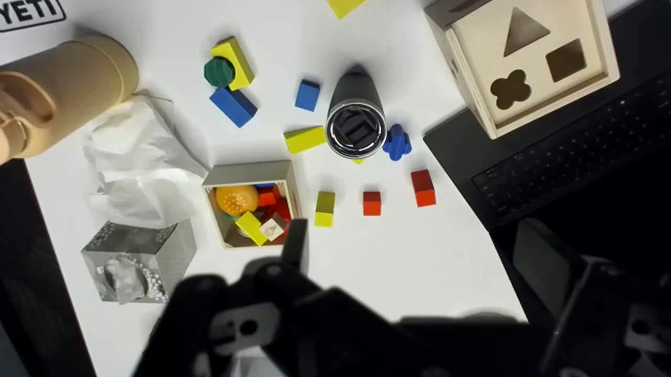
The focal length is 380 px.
> Tell me the distance from the camera to the surface at (641, 18).
0.489 meters
> Locate a yellow block and estimate the distance from the camera (m).
(324, 210), 0.623 meters
> is there a small red cube here
yes
> Where in the image do you see an upright red cuboid, and how far from the camera (in m)?
(423, 189), 0.601 meters
